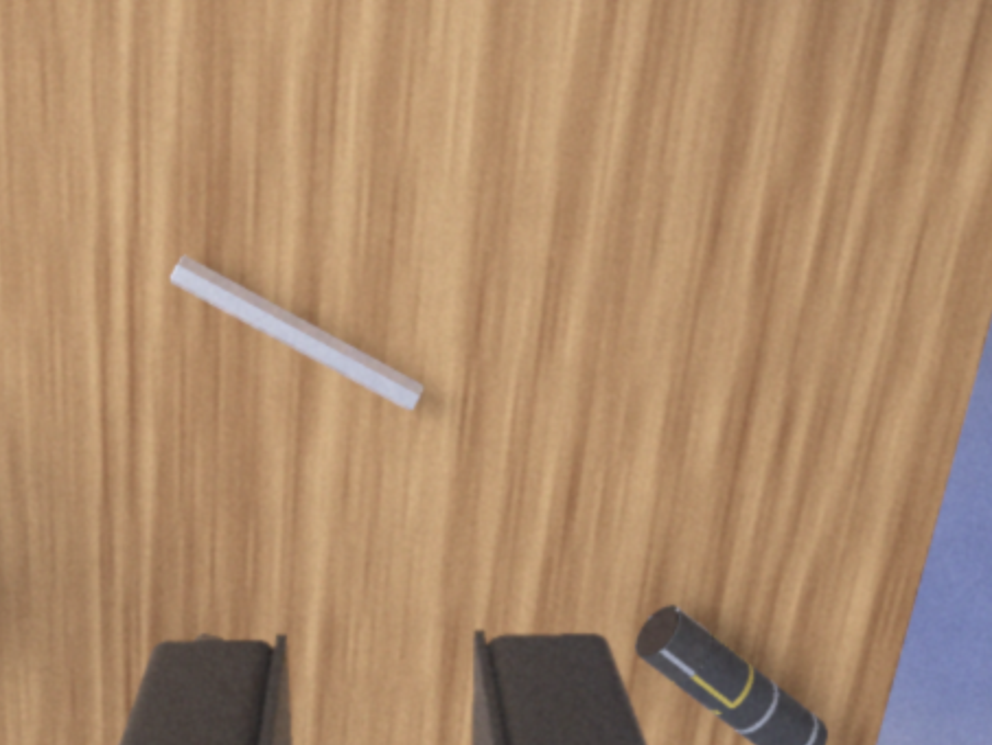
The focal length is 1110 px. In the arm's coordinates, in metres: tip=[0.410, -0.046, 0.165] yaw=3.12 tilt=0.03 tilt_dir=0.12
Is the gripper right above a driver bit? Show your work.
Driver bit: pixel (296, 334)
Going straight down, the gripper lands at: (402, 212)
Error right in the image ~ -0.032 m
Error up in the image ~ -0.035 m
Image right, in the arm's axes = (cos(yaw), sin(yaw)) = (cos(3.12), sin(3.12)) = (-1.000, 0.022)
Image up, in the arm's axes = (-sin(yaw), cos(yaw)) = (-0.022, -1.000)
Move = error right * image right + error up * image up = -0.032 * (-1.000, 0.022) + (-0.035) * (-0.022, -1.000) = (0.033, 0.034) m
Goal = tip + move = (0.410, -0.046) + (0.033, 0.034) = (0.443, -0.012) m
Distance to move = sqrt(0.033**2 + 0.034**2) = 0.047 m
Lined up (within 0.02 m)? 0.047 >= 0.02, so no
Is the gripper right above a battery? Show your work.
Battery: pixel (730, 689)
Going straight down, the gripper lands at: (402, 212)
Error right in the image ~ 0.108 m
Error up in the image ~ -0.153 m
Image right, in the arm's axes = (cos(yaw), sin(yaw)) = (cos(3.12), sin(3.12)) = (-1.000, 0.022)
Image up, in the arm's axes = (-sin(yaw), cos(yaw)) = (-0.022, -1.000)
Move = error right * image right + error up * image up = 0.108 * (-1.000, 0.022) + (-0.153) * (-0.022, -1.000) = (-0.105, 0.155) m
Goal = tip + move = (0.410, -0.046) + (-0.105, 0.155) = (0.305, 0.109) m
Distance to move = sqrt((-0.105)**2 + 0.155**2) = 0.187 m
Lined up (within 0.02 m)? 0.187 >= 0.02, so no
